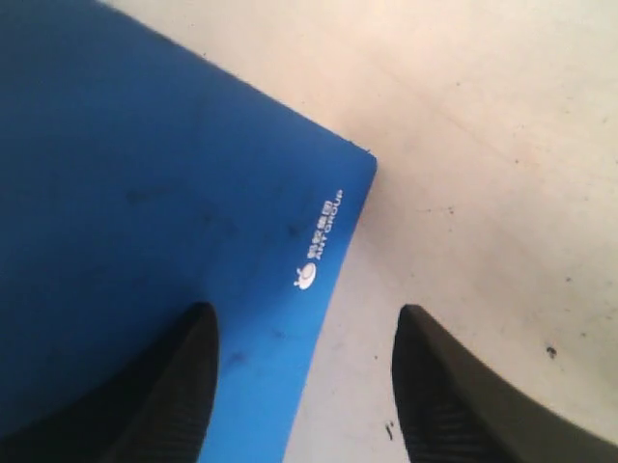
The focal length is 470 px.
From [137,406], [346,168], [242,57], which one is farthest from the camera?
[242,57]

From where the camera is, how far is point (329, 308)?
0.599 ft

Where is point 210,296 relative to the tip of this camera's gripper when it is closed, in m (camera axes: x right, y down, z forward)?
(-0.024, -0.011, -0.001)

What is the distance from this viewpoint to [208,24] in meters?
0.373

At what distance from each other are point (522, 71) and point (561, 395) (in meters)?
0.087

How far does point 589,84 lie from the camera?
12.2cm

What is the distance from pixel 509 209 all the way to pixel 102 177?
4.06 inches

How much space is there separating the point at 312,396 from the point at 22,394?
0.115 m

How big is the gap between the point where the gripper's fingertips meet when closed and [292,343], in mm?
46

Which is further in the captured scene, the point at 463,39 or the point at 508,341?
the point at 463,39

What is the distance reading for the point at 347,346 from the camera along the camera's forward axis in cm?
17.0

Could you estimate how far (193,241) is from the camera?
0.358ft

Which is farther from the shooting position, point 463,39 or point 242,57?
point 242,57

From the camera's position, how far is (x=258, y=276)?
0.134 m

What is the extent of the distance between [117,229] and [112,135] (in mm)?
18

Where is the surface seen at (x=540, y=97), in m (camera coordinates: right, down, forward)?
(0.064, -0.031, 0.132)

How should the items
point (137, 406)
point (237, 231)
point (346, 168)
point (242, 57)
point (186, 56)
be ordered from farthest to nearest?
point (242, 57) > point (346, 168) > point (237, 231) > point (186, 56) > point (137, 406)

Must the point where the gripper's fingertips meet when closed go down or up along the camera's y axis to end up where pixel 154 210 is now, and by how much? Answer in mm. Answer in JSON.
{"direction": "up", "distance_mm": 32}

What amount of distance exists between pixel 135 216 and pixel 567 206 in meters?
0.101

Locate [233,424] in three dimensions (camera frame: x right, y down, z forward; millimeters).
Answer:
(-22, 64, 144)

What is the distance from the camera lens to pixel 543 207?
0.407 feet

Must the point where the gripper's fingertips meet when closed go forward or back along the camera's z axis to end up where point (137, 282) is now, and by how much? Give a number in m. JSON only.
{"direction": "back", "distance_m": 0.022}

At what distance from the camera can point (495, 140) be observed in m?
0.140

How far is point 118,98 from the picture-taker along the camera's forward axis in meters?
0.087

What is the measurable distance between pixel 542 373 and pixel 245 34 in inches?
10.46

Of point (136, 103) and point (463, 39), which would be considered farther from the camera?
point (463, 39)

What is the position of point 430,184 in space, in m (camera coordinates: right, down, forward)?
(0.040, -0.009, 0.157)
